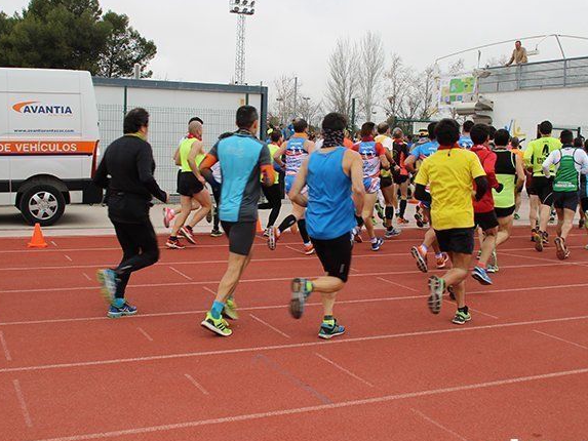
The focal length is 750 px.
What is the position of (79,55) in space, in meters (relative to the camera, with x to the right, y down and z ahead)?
(-12.88, -9.89, 45.19)

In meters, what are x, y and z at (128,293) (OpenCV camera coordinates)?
(-1.86, 0.83, 8.46)

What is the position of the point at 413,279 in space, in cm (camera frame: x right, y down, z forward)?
(156, 77, 987)

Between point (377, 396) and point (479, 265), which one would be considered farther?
point (479, 265)

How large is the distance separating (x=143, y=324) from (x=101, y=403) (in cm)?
214

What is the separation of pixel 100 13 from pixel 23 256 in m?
41.6

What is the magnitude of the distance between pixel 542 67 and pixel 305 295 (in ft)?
84.0

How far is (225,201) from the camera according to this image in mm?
6678

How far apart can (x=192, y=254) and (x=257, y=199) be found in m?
4.81

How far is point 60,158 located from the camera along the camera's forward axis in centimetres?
1376

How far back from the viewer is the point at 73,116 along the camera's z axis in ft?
45.1

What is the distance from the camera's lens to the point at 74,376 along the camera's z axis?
5503mm

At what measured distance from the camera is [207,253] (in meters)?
11.4

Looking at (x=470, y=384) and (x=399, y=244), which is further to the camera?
(x=399, y=244)

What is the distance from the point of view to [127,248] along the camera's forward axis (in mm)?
7242

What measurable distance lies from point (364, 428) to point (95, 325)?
329 centimetres

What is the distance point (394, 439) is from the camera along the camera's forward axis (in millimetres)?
4505

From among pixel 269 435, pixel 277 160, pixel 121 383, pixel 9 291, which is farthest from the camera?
pixel 277 160

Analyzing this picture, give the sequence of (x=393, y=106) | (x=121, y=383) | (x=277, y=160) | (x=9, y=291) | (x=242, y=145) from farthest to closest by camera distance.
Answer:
(x=393, y=106)
(x=277, y=160)
(x=9, y=291)
(x=242, y=145)
(x=121, y=383)

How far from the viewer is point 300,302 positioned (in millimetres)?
6254

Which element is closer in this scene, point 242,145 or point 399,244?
point 242,145

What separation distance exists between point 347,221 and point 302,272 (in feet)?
12.4

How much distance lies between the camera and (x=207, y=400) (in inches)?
200
